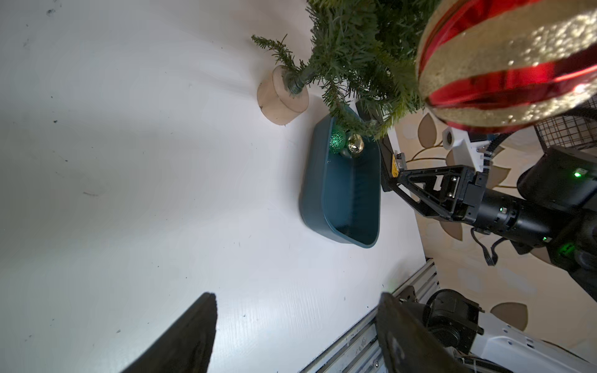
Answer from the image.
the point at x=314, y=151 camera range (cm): 39
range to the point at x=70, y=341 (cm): 17
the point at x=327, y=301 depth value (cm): 36
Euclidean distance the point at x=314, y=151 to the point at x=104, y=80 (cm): 30
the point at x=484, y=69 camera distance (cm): 10
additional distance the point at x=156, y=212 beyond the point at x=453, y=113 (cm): 11
